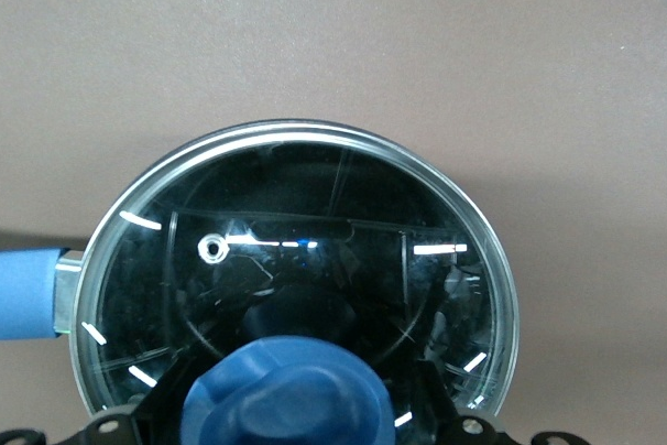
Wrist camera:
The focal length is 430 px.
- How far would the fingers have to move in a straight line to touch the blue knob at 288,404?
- 4.1 cm in a straight line.
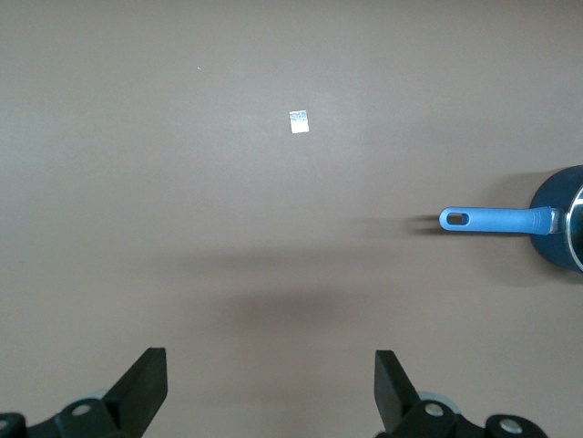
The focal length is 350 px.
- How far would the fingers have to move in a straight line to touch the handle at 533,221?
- 44.3 cm in a straight line.
